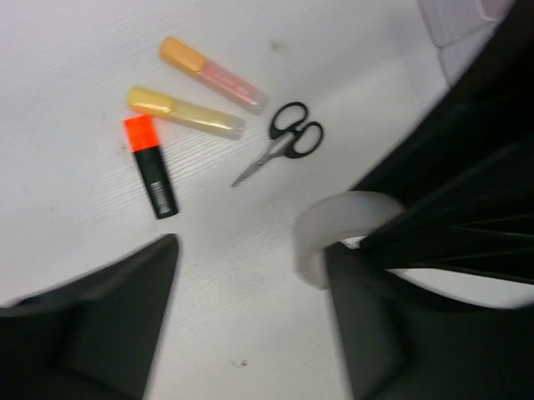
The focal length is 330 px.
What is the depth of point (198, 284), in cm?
36.0
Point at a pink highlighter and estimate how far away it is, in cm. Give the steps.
Pixel: (213, 73)
Opposite edges: (161, 44), (263, 105)
Size in pixels = √((263 - 161)² + (105 - 44)²) = 119 px
Real size ≈ 11.6 cm
Depth = focal length × real size / size in pixels = 330 × 11.6 / 119 = 32.2 cm
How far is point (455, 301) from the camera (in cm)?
7.6
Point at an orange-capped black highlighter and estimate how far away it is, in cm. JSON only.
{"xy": [151, 167], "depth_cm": 32.5}
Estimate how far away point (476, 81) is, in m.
0.10
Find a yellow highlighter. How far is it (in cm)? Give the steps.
Pixel: (185, 113)
Opposite edges: (127, 96), (243, 130)
Size in pixels = √((243 - 127)² + (130 - 96)²) = 121 px
Real size ≈ 11.8 cm
Depth = focal length × real size / size in pixels = 330 × 11.8 / 121 = 32.2 cm
